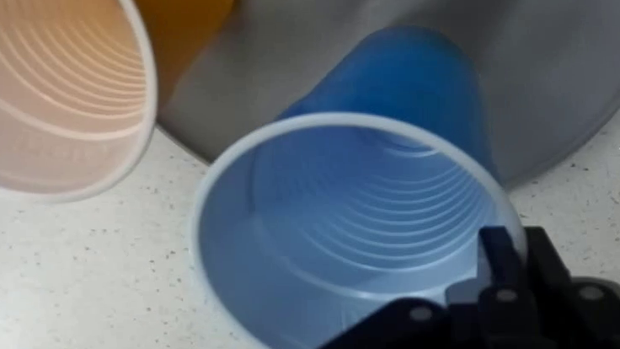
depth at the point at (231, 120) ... 30.9 centimetres
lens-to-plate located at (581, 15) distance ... 24.6 centimetres
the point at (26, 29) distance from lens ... 24.4 centimetres
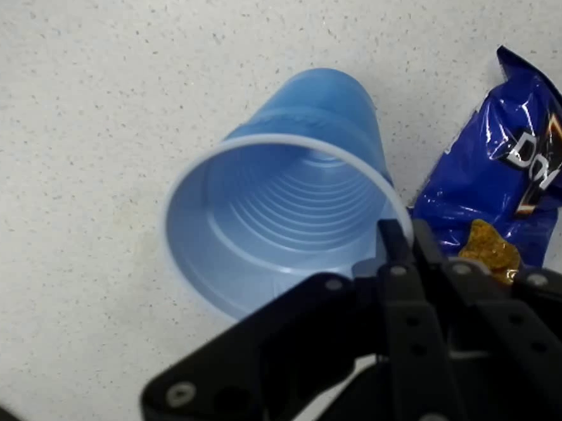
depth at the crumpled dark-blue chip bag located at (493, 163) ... 28.0 centimetres
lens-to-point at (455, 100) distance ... 30.4 centimetres
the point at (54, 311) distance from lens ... 42.6 centimetres
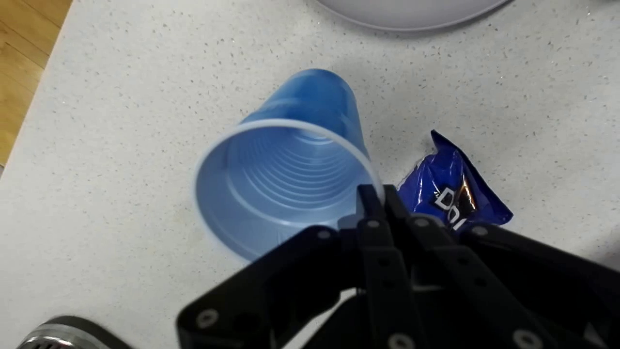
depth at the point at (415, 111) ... 33.0 centimetres
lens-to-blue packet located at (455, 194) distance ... 31.2 centimetres
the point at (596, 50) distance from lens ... 29.2 centimetres
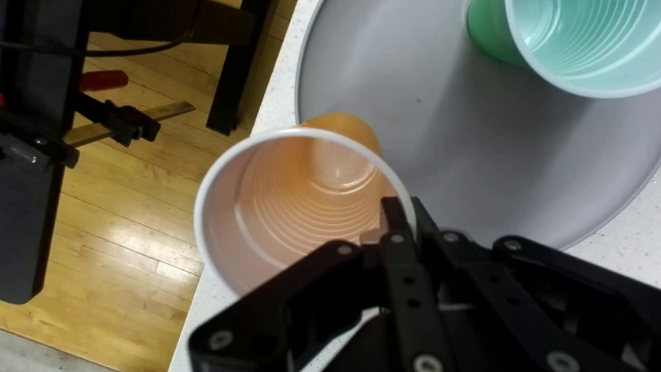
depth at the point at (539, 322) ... 8.0 centimetres
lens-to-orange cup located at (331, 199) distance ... 24.1 centimetres
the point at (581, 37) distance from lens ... 22.1 centimetres
